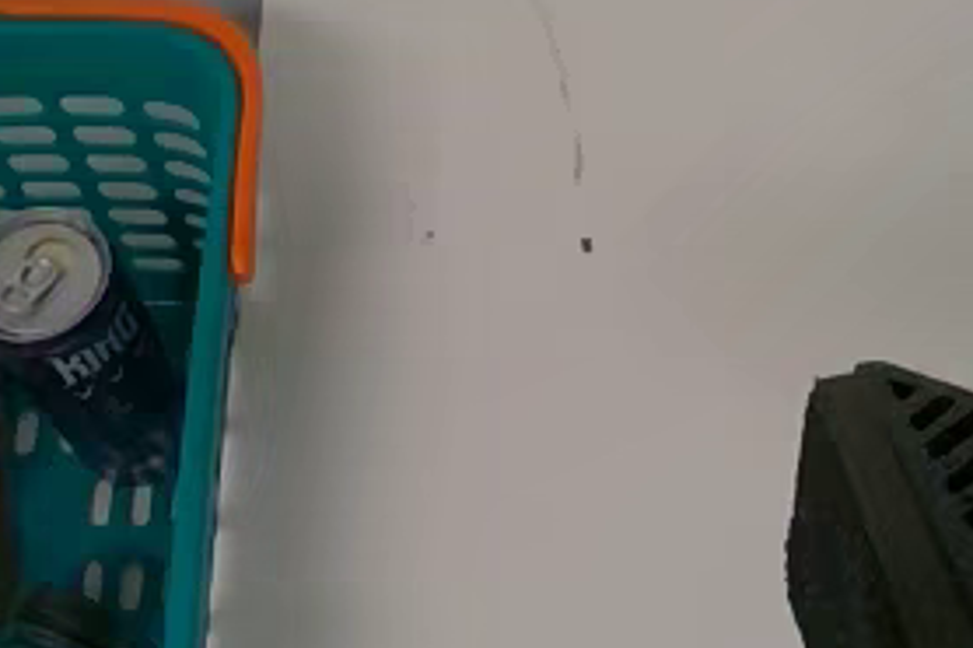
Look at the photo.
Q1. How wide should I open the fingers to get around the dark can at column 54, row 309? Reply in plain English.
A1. 0.051 m or so.

